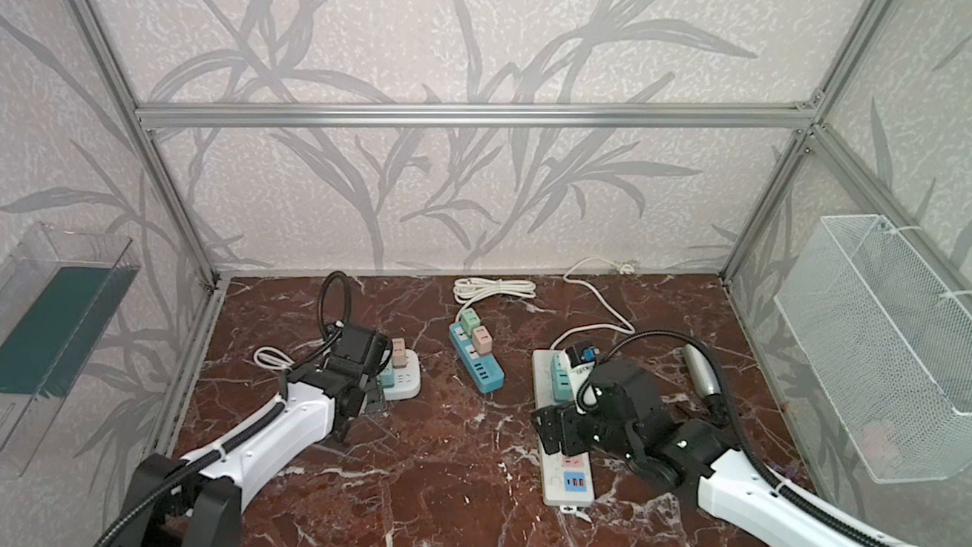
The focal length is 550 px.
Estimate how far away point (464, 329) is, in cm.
109.6
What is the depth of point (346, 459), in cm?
96.3
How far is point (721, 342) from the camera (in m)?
1.136
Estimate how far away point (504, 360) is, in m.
1.096
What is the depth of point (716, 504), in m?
0.546
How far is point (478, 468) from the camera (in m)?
0.952
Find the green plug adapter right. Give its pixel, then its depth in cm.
(470, 321), 107.0 cm
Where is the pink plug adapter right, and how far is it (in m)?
(482, 339), 1.038 m
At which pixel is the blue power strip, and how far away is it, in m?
(483, 371), 1.048 m
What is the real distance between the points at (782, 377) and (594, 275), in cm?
43.4
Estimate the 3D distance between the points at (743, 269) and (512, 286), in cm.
53.3
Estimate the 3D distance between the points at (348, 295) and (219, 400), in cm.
45.1
